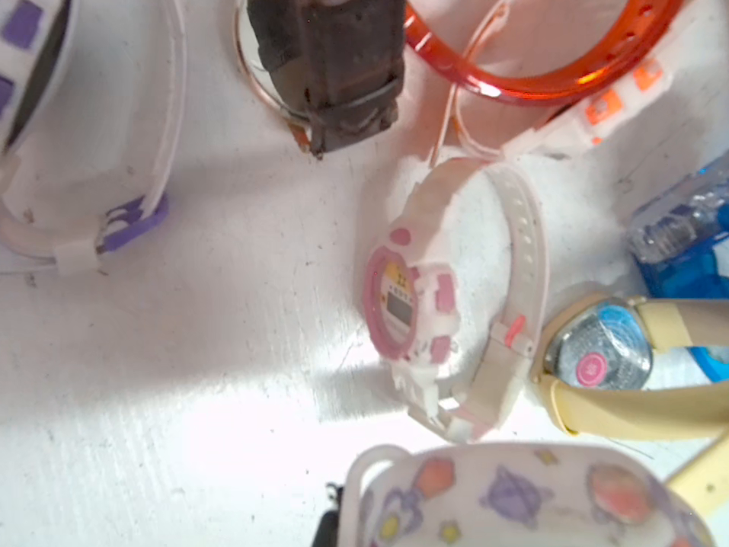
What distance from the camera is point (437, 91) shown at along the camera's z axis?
135 millimetres

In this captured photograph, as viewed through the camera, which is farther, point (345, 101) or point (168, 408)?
point (168, 408)

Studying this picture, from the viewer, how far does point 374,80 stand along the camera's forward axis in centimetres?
9.0

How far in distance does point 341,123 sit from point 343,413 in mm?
81

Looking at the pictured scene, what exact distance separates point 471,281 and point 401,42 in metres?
0.078

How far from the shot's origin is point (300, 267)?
137 millimetres

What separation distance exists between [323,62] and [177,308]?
0.253 feet

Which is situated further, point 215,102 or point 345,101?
point 215,102

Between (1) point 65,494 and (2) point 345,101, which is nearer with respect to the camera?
(2) point 345,101

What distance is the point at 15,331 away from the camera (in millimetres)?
126

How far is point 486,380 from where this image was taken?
154 mm

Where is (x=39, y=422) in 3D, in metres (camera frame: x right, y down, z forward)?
(-0.085, 0.036, 0.132)

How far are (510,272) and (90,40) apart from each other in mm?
123

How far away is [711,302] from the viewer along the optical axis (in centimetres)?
14.4

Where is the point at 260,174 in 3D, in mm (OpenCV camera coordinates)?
(-27, -24, 130)

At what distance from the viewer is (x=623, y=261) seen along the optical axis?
6.22 inches

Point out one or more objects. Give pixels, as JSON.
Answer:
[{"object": "white planet-print band watch", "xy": [554, 501]}]

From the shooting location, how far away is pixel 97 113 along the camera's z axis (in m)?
0.119
